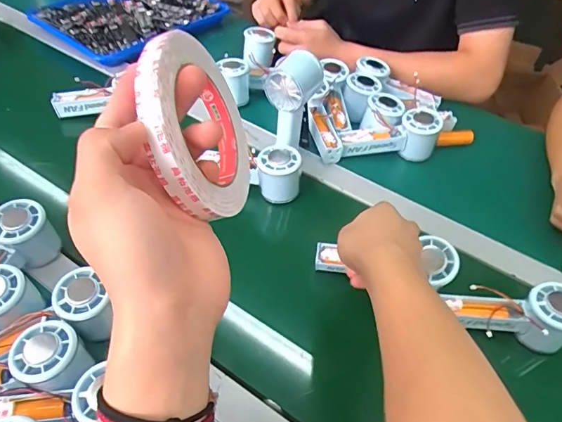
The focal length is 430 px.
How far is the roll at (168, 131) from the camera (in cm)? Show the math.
Opposite edges: (167, 31), (218, 219)
Physical size ≈ 12.3 cm
Size in pixels = √((218 − 167)² + (219 − 31)²) = 195 px
Depth = focal length × physical size / size in pixels = 430 × 12.3 / 195 = 27.1 cm
